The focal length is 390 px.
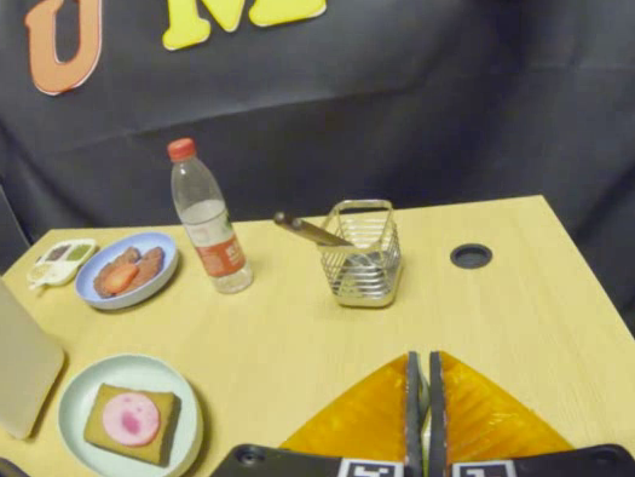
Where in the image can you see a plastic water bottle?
[208,218]

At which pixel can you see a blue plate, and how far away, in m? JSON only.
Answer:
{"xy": [128, 270], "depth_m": 0.615}

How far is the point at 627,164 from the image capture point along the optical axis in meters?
0.597

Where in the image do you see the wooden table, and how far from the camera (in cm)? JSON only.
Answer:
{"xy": [519, 312], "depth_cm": 37.0}

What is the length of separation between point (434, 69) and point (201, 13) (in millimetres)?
507

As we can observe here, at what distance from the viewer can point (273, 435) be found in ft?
1.082

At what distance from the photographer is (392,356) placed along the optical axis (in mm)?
381

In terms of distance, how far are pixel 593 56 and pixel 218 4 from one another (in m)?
0.756

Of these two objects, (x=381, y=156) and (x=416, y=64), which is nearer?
(x=416, y=64)

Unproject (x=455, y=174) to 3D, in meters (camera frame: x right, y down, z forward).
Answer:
(0.277, -0.147, 0.746)

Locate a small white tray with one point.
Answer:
(61, 262)

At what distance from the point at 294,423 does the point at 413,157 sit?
600 millimetres

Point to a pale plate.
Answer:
[84,440]

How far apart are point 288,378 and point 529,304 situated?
27.6 centimetres

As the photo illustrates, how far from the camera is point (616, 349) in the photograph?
279mm

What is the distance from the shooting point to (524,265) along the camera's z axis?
43.1 cm

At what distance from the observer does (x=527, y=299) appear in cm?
38.3

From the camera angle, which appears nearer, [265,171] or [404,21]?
[404,21]

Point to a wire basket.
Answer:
[364, 251]

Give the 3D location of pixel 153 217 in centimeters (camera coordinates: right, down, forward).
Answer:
(-42.7, -4.5, 93.2)

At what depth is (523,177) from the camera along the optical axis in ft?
2.347

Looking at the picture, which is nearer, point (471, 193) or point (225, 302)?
point (225, 302)

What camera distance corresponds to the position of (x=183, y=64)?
720 millimetres
